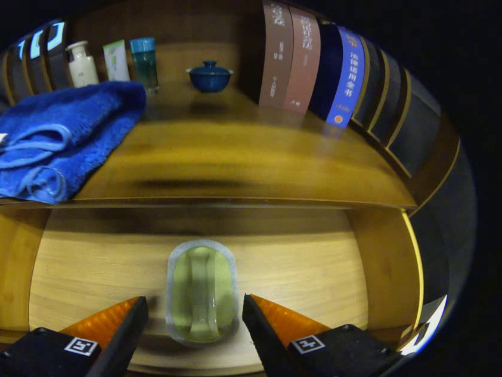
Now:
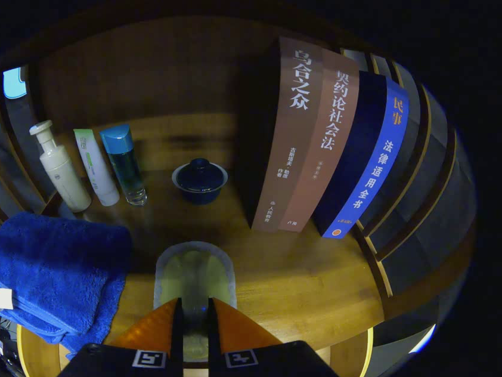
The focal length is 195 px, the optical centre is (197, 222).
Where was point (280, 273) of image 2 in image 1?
[292, 132]
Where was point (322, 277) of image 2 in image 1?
[334, 145]
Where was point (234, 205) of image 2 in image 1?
[240, 96]
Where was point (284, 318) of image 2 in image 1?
[309, 160]
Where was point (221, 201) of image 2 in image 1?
[228, 93]
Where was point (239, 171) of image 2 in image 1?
[242, 86]
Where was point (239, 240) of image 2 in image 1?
[247, 111]
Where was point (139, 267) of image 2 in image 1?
[149, 122]
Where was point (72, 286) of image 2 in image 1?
[82, 106]
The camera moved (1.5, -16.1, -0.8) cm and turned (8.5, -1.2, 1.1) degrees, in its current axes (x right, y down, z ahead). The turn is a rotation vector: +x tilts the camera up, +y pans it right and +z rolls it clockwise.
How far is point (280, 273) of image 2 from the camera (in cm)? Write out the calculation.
Match in image 1: (292, 132)
Lens distortion: too large to triangulate
Depth by eye ≈ 20.5 cm
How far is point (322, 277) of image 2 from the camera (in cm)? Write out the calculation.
Match in image 1: (334, 145)
Lens distortion: too large to triangulate
Depth by eye ≈ 19.4 cm
